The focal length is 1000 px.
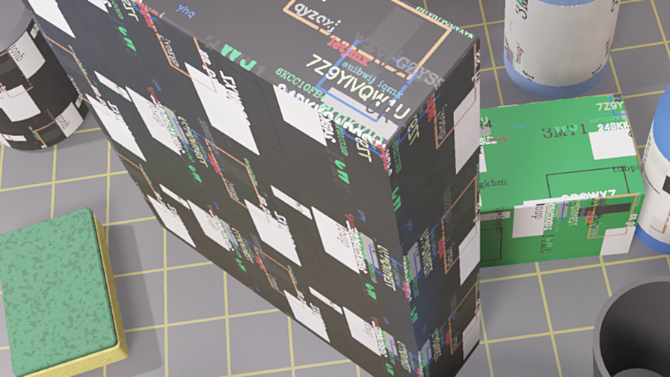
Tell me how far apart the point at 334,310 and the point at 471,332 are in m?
0.08

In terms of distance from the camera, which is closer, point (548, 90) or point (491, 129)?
point (491, 129)

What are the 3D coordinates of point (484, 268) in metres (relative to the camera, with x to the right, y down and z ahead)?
(0.090, 0.049, 0.603)

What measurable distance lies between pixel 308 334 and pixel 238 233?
0.10 m

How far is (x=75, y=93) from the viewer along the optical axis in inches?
26.40

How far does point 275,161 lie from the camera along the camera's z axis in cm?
38.9

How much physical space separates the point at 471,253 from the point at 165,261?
24.3 centimetres

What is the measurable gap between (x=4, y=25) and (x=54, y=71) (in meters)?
0.05

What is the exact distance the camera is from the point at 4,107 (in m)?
0.64

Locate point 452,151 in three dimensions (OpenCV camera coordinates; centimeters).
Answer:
(4.3, -1.4, 36.4)

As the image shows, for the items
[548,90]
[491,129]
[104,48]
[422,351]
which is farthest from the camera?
[548,90]

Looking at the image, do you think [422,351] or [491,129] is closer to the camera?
[422,351]

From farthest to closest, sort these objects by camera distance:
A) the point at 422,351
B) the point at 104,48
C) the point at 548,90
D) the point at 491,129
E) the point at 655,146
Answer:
the point at 548,90 → the point at 491,129 → the point at 655,146 → the point at 422,351 → the point at 104,48

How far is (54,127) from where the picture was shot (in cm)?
66.8

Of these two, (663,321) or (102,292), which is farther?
(102,292)

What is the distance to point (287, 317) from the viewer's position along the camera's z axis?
603mm

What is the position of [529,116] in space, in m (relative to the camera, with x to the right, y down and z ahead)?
(0.109, -0.041, 0.562)

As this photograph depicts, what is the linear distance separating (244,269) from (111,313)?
85mm

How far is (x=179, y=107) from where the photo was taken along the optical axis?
16.38 inches

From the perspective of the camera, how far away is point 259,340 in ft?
1.96

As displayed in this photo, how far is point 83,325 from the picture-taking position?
58.8 centimetres

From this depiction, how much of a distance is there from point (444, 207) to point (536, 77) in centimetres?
27.5

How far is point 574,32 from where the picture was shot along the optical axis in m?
0.59
